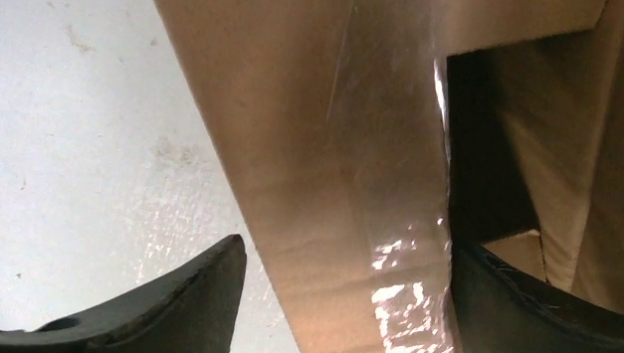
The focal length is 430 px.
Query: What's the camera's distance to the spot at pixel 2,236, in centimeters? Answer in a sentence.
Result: The spot at pixel 2,236 has a depth from the camera of 24.8 centimetres.
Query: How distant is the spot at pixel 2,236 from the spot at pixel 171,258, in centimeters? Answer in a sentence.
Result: The vector from the spot at pixel 171,258 to the spot at pixel 2,236 has a length of 8.8 centimetres.
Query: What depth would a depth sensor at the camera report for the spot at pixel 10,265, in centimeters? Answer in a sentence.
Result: The spot at pixel 10,265 is at a depth of 26.1 centimetres.
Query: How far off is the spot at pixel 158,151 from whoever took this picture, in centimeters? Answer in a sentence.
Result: Looking through the camera, the spot at pixel 158,151 is about 22.8 centimetres away.
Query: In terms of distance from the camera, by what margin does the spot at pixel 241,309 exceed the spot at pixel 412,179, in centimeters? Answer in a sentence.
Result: The offset in depth of the spot at pixel 241,309 relative to the spot at pixel 412,179 is 19.5 centimetres.
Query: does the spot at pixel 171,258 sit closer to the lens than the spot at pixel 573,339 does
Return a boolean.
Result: False
